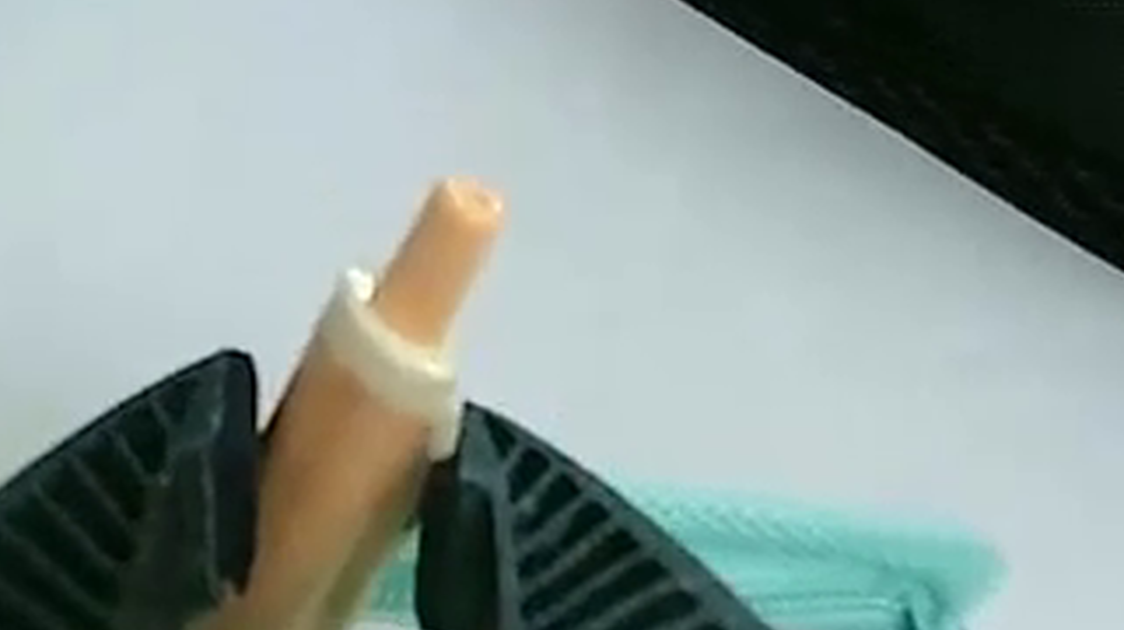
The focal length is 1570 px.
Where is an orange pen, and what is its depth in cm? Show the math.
Location: (428, 253)
Opposite edges: (264, 478), (398, 540)
Span in the image = √((398 − 264)² + (540 − 478)²) = 148 px
Actual span ≈ 1.3 cm
Depth = focal length × actual span ÷ span in the image = 1570 × 1.3 ÷ 148 = 13.8 cm
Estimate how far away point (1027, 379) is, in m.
0.419
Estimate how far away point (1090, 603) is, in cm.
37.8
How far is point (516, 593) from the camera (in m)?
0.105
